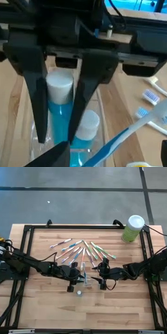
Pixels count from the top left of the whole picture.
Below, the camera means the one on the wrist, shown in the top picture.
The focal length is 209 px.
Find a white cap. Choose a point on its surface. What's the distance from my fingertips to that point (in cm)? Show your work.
Where the fingertips would meet: pixel (119, 147), depth ≈ 10.9 cm
White cap: pixel (60, 88), depth ≈ 16.4 cm
Ahead = object depth - fingertip depth = 16.4 - 10.9 = 5.5 cm
Right of the fingertips ≈ -4.1 cm
Down from the fingertips ≈ -3.7 cm
Straight-line distance = √(ahead² + right² + down²) = √(5.5² + (-4.1)² + (-3.7)²) = 7.8 cm
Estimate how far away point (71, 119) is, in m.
0.180
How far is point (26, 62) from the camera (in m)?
0.157
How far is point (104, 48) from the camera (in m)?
0.169
